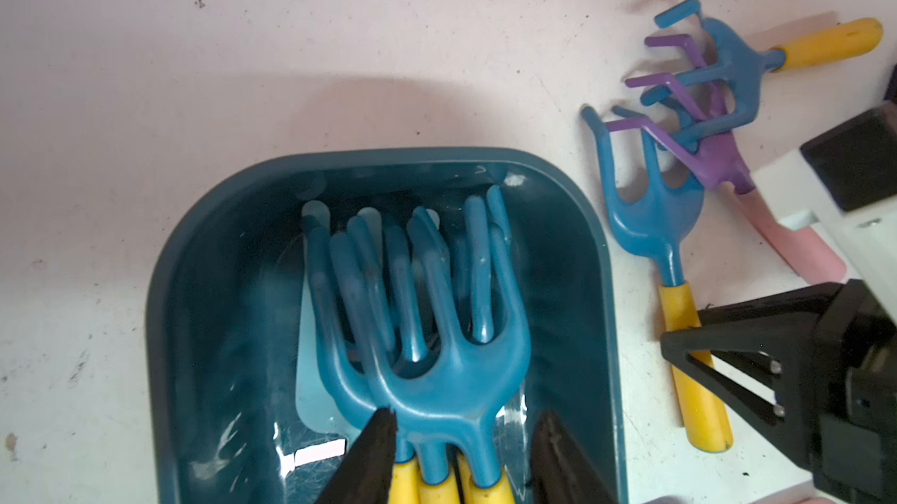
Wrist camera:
Operator: Quick one: fingertip distance to the pink handle at (802, 249), in mm? Answer in JSON.
Robot: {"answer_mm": 291}
